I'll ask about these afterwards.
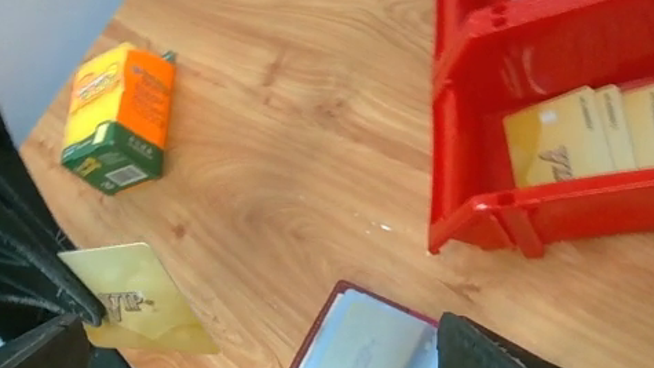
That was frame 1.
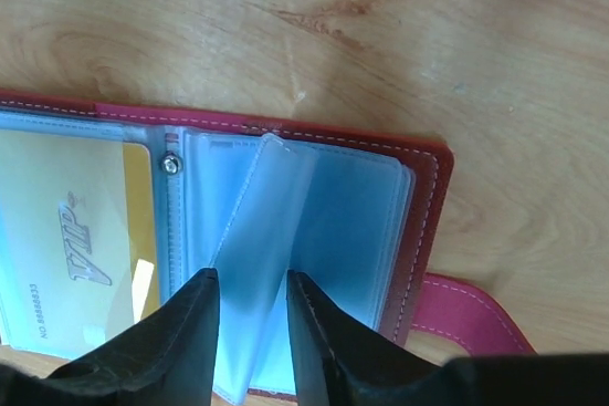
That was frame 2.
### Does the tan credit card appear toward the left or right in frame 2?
left

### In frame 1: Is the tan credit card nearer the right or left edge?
right

